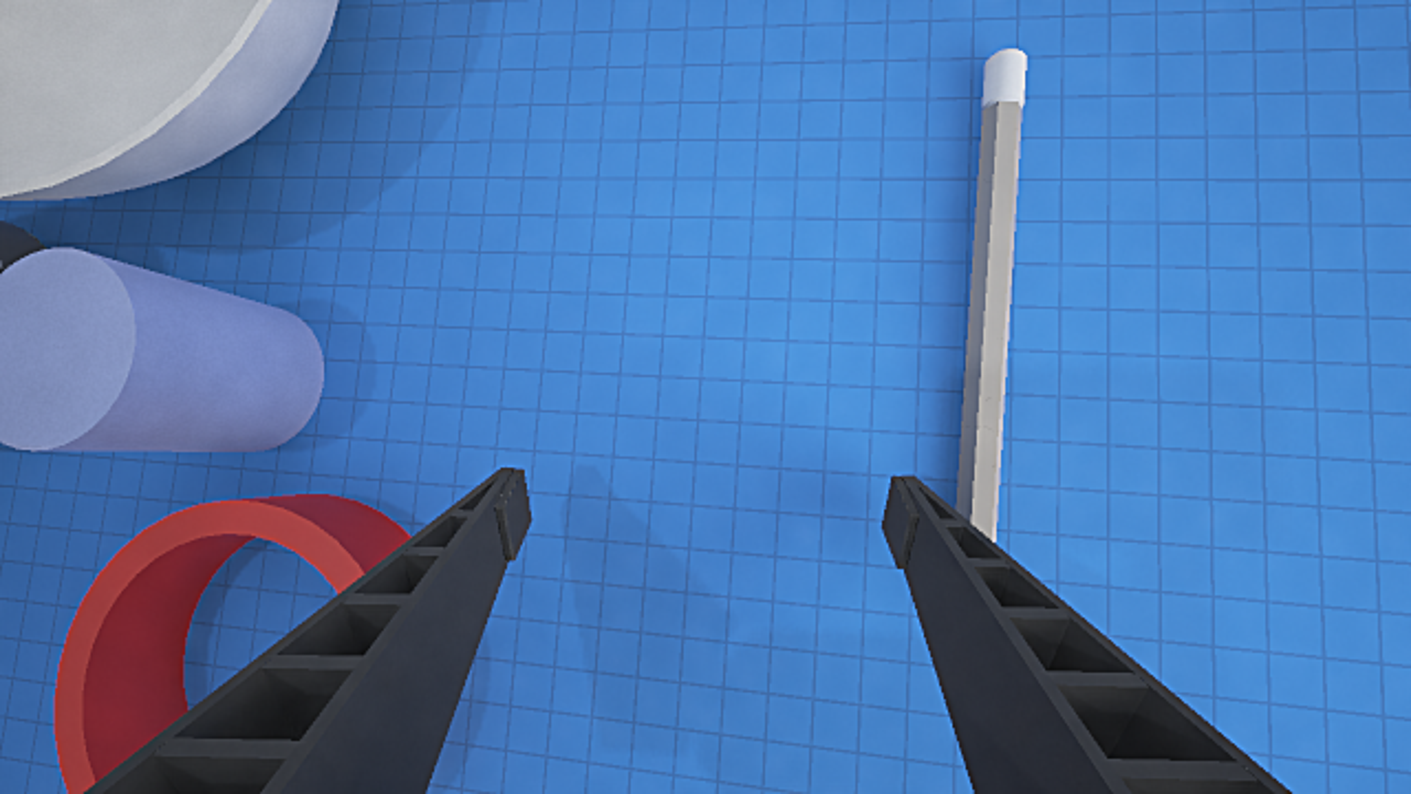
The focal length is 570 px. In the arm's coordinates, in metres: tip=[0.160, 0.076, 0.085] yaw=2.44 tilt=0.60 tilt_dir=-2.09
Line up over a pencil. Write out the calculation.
Pencil: pixel (991, 292)
Where the gripper would land if it went straight down: (713, 493)
Error right in the image ≈ 0.067 m
Error up in the image ≈ 0.050 m
Image right, in the arm's axes = (cos(yaw), sin(yaw)) = (cos(2.44), sin(2.44)) = (-0.764, 0.645)
Image up, in the arm's axes = (-sin(yaw), cos(yaw)) = (-0.645, -0.764)
Move = error right · image right + error up · image up = 0.067 · (-0.764, 0.645) + 0.050 · (-0.645, -0.764) = (-0.083, 0.005) m
New position = tip + move = (0.160, 0.076) + (-0.083, 0.005) = (0.077, 0.081) m
Length of the move = √((-0.083)² + 0.005²) = 0.083 m
Lined up before the move (within 0.02 m)? 0.083 ≥ 0.02, so no
